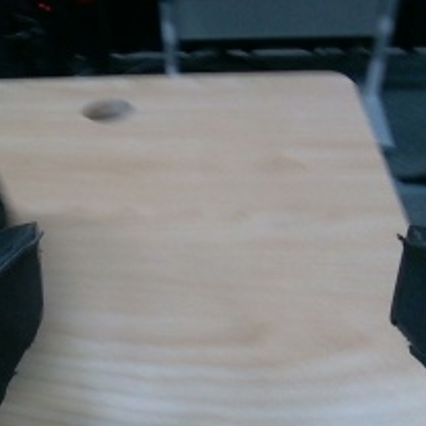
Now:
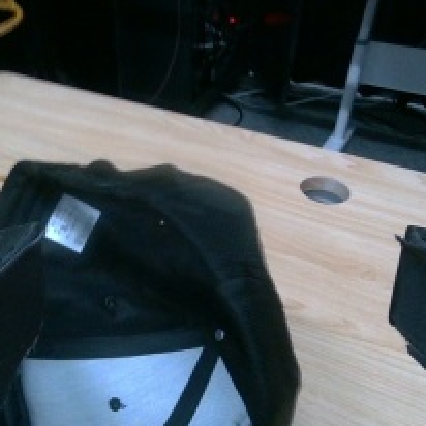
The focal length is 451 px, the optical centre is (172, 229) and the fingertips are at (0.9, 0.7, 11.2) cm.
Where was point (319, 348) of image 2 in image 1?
[104, 239]
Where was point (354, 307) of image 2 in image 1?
[134, 197]
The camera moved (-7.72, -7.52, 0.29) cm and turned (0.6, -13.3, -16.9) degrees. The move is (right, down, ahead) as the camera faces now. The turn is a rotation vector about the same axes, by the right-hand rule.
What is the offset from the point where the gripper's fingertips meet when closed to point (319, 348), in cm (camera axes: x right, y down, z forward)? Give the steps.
Same point in image 1: (104, 239)
Lens distortion: small
Without the rotation = (104, 239) rotated by (-0.6, 13.3, 16.9) degrees = (207, 239)
Parallax in x = 207 - 319 = -112 px
Pixels from centre = 207 - 172 = 35 px
Depth = (focal length × move right - pixels from centre × move ahead) / parallax = (451 × (-7.72) - 35 × 0.29) / (-112) = (-3481.72 - 10.15) / (-112) = -3491.87 / (-112) = 31.2 cm
Right of the camera = (x - centre x) × depth / focal length = (319 - 172) × 31.2 / 451 = 10.2 cm
Down from the camera = (y - centre y) × depth / focal length = (348 - 229) × 31.2 / 451 = 8.2 cm
Offset = (right, down, depth) - fingertips = (10.2, 8.2, 31.2) - (0.9, 0.7, 11.2) = (9.3, 7.5, 20.0) cm
If I closed now, would that point be between the fingertips? no
